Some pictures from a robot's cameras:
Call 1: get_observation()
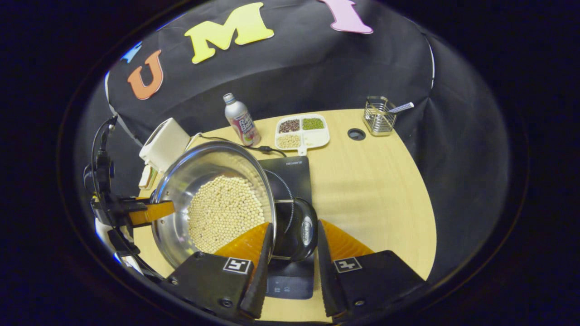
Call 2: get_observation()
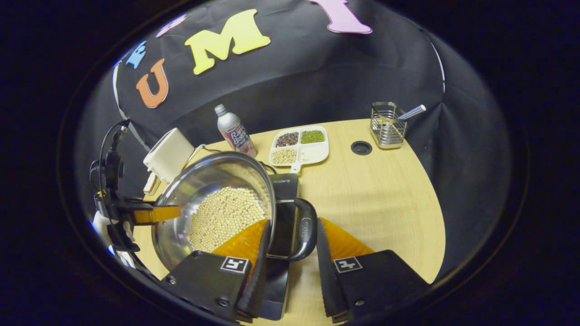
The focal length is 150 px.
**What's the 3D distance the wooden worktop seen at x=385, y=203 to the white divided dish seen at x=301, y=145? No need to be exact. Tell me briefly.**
Estimated: 0.26 metres.

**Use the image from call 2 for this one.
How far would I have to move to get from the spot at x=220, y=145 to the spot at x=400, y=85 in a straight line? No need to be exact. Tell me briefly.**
Just about 0.78 metres.

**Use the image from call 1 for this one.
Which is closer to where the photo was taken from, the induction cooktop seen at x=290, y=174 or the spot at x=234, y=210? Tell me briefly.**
The spot at x=234, y=210 is in front.

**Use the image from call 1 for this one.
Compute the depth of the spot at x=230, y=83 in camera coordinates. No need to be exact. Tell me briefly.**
Approximately 0.48 metres.

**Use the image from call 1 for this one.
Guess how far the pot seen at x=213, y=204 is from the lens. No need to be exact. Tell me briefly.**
0.23 metres, roughly.

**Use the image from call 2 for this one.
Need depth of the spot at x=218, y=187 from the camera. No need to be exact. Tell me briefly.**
Approximately 0.26 metres.

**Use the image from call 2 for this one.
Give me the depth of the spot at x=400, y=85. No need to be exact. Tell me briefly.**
About 0.35 metres.

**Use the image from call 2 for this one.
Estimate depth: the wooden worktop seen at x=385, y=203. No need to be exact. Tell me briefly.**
Roughly 0.22 metres from the viewpoint.

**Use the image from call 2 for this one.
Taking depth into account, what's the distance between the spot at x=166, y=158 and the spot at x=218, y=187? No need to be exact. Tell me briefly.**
Around 0.41 metres, point to point.

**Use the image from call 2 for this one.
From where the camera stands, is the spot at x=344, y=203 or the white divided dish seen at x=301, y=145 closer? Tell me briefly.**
Closer: the spot at x=344, y=203

